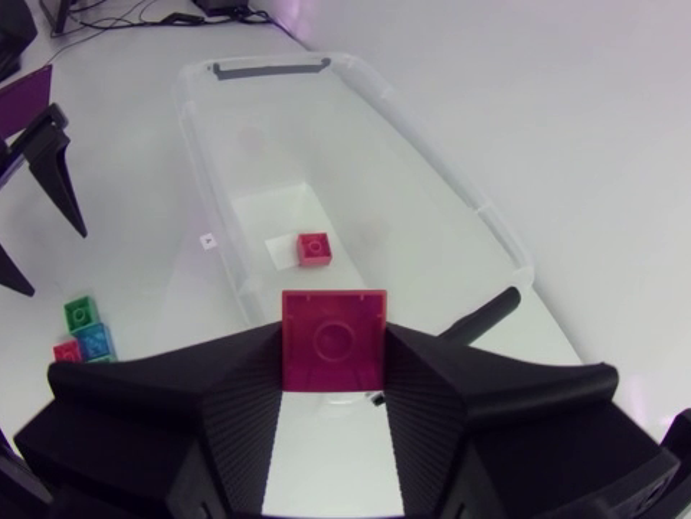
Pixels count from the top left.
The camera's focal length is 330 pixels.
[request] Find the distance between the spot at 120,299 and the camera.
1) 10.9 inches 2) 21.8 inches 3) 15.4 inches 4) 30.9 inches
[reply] 1
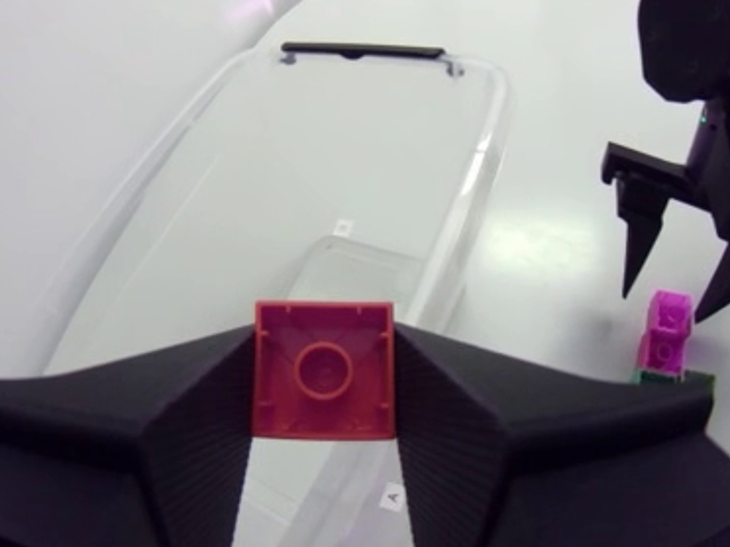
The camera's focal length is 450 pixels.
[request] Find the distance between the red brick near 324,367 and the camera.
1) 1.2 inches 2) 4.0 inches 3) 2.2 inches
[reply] 2
